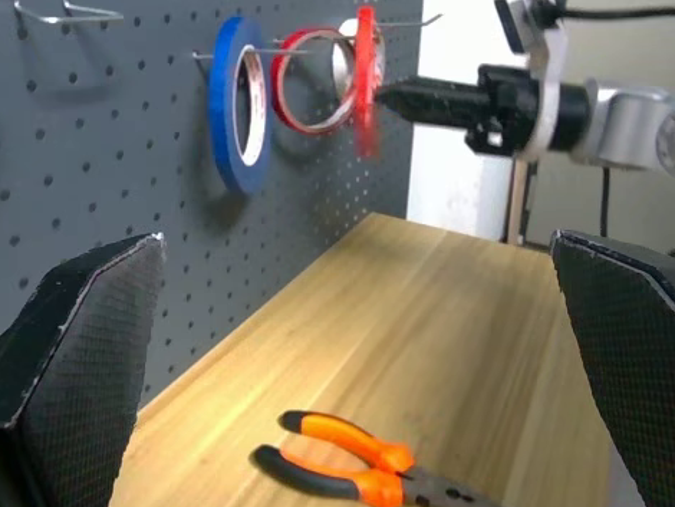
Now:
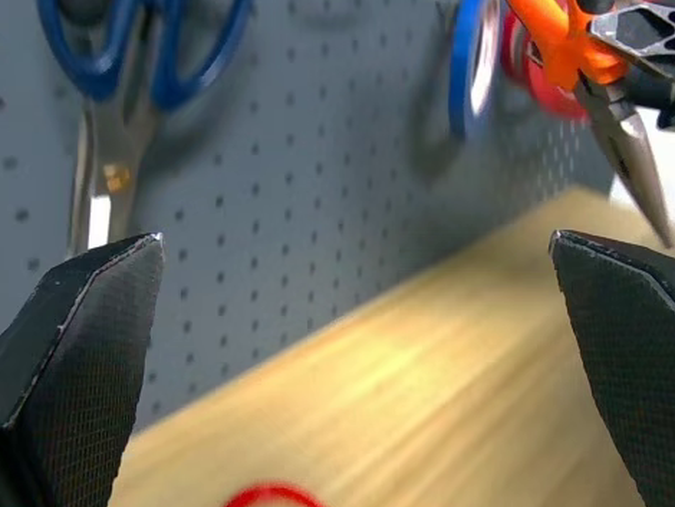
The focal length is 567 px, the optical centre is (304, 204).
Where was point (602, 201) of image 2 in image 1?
[400, 219]
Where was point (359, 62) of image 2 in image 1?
[123, 131]
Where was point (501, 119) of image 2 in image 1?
[288, 162]
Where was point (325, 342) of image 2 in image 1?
[143, 424]
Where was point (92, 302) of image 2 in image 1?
on the gripper
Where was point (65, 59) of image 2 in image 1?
out of view
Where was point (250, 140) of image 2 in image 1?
[6, 231]
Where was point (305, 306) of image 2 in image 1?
hidden
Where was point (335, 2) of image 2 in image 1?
[82, 74]
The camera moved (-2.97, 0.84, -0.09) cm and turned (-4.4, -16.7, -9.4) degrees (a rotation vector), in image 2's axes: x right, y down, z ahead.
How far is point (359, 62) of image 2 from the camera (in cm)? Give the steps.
Match in image 1: (123, 131)
Lens distortion: small
Without the rotation = (123, 131) rotated by (4.4, 16.7, 9.4) degrees = (309, 76)
Shift in x = 309 - 359 = -50 px
Pixels from centre = 309 - 304 = 5 px
Depth = (focal length · move right - pixels from centre · move ahead) / shift = (567 · (-2.97) - 5 · (-0.09)) / (-50) = (-1683.99 - (-0.45)) / (-50) = -1683.54 / (-50) = 33.7 cm
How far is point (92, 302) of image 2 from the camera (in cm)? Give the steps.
Match in image 1: it moves with the camera, so can't triangulate
Depth by eye ≈ 7.5 cm
